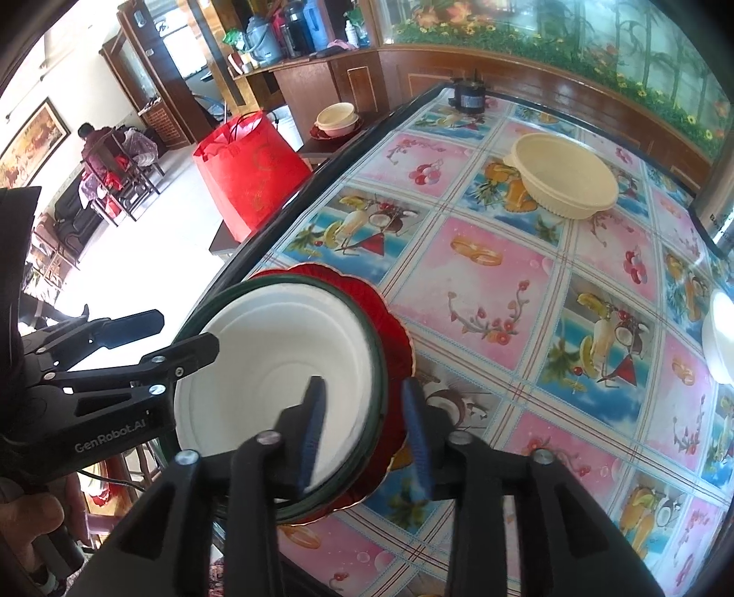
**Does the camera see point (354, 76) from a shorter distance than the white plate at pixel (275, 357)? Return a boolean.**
false

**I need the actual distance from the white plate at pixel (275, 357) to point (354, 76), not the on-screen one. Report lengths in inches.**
56.0 inches

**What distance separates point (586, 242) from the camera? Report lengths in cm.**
23.6 centimetres

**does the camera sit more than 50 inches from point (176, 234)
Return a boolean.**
true

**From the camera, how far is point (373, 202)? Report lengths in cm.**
31.4 centimetres

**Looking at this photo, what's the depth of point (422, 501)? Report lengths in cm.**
17.0 centimetres

